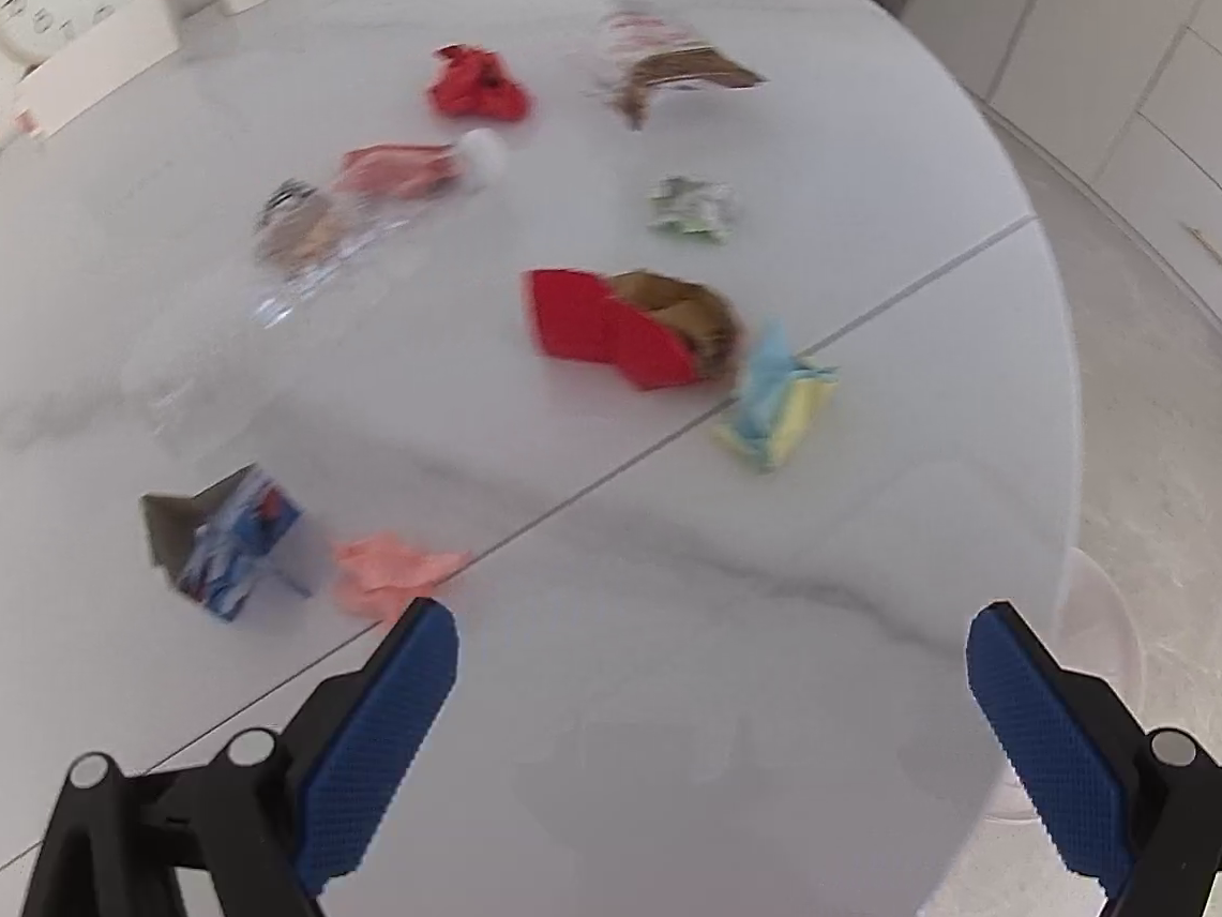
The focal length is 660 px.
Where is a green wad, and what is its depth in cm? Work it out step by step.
Position in the image: (688, 209)
Endpoints: (650, 198), (734, 219)
Size in the image = sqrt((734 - 650)^2 + (219 - 198)^2) = 87 px
Real size: about 4.8 cm
Distance from the camera = focal length * real size / size in the image = 660 * 4.8 / 87 = 36.4 cm
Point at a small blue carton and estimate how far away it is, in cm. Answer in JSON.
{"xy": [225, 554], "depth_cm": 21.7}
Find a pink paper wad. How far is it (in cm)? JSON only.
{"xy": [390, 573], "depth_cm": 23.2}
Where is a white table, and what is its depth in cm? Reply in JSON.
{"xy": [681, 769], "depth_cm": 23.6}
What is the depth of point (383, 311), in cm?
31.5
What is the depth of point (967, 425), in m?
0.318
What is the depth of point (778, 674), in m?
0.257
